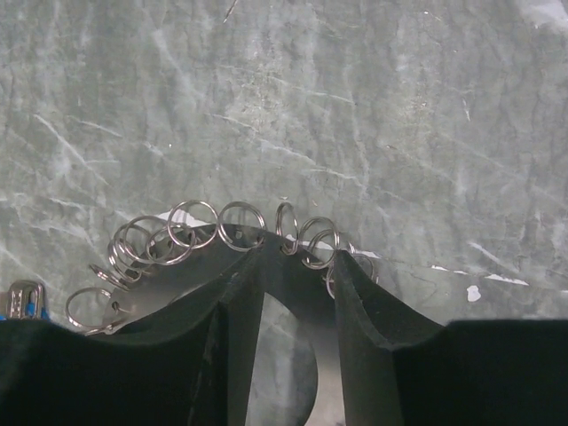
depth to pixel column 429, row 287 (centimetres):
17
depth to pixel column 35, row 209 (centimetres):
21
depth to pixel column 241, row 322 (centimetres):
10
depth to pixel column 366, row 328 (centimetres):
7
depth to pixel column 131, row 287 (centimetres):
20
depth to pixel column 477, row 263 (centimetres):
16
